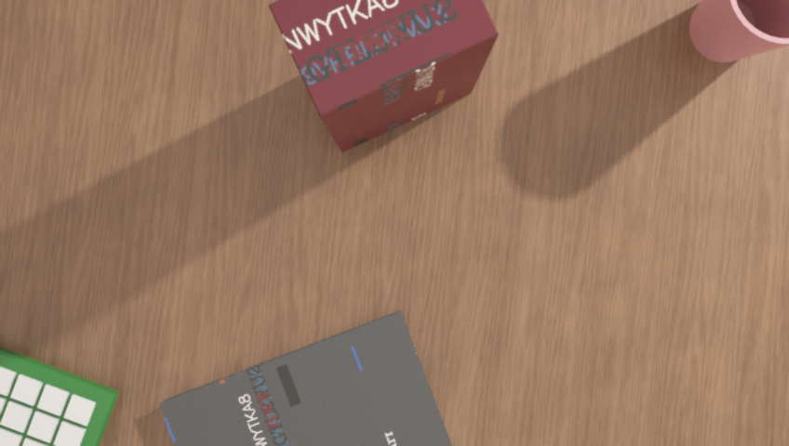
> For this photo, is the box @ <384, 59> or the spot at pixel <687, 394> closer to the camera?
The box @ <384, 59>
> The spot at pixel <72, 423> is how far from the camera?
61.9 cm
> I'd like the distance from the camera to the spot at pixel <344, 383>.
61.8 cm
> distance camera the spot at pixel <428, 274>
63.4 cm
